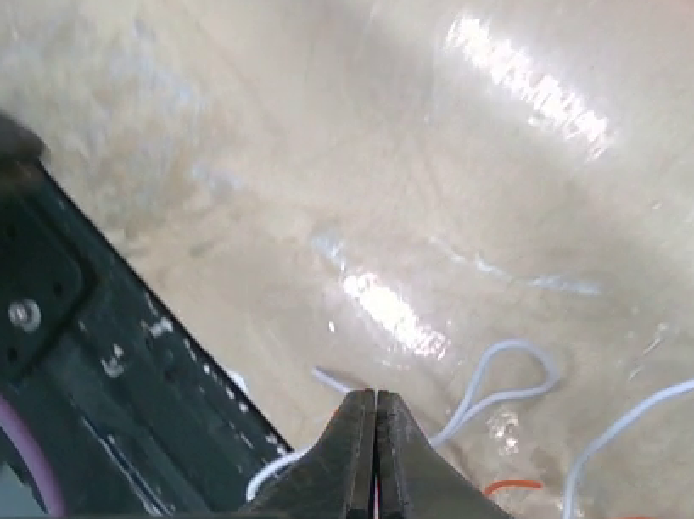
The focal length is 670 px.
point (413, 241) depth from viewpoint: 0.252 m
distance from camera to point (593, 319): 0.222 m
estimated 3D distance, point (367, 22) to point (593, 319): 0.143 m
point (482, 133)/point (224, 258) farther from lens: point (224, 258)
camera-to-point (377, 19) distance: 0.267 m
shallower of point (367, 22) and point (509, 362): point (509, 362)
point (509, 362) to point (377, 19) straight line: 0.141 m
